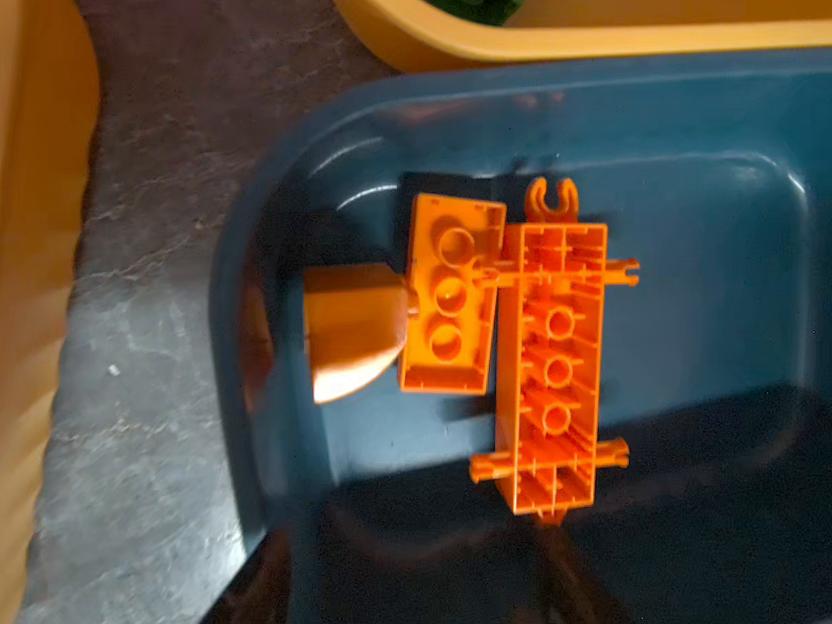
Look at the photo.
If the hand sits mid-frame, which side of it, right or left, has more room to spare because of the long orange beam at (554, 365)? left
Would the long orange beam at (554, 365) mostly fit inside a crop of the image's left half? no
